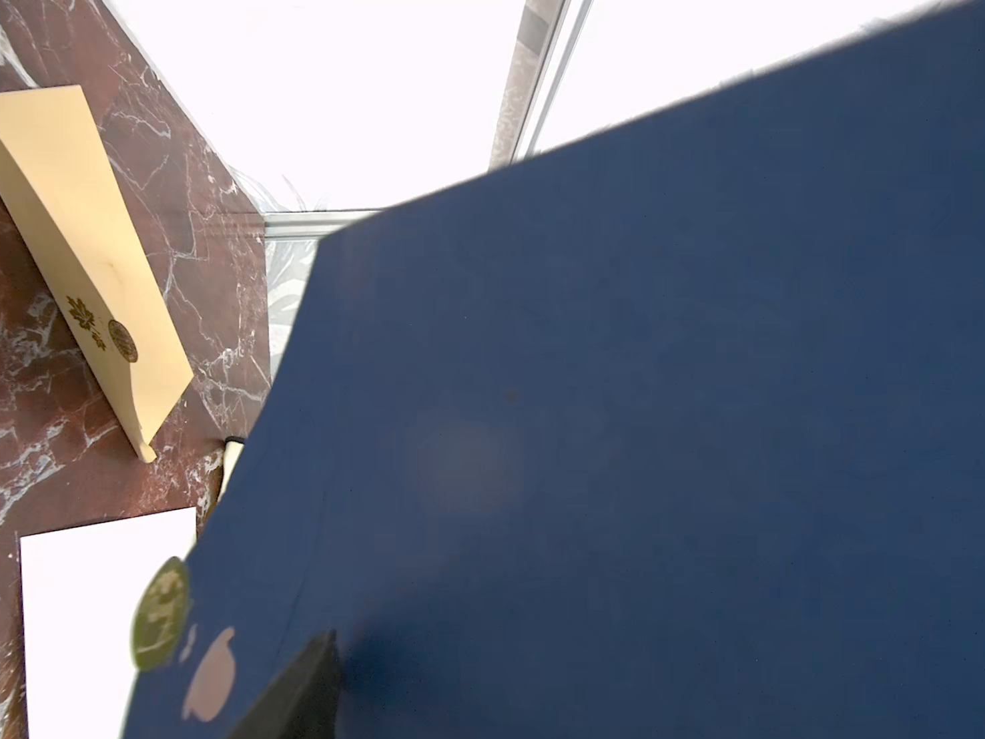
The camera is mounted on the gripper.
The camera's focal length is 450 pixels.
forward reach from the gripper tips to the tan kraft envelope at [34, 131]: 9.6 in
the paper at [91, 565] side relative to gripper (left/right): left
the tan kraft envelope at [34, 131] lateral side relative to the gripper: left
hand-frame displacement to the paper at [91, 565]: 9.8 in to the left / 5.2 in down / 5.9 in forward
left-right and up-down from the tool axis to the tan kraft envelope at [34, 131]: 10.4 in to the left / 4.0 in up
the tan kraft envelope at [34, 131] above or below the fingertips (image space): above
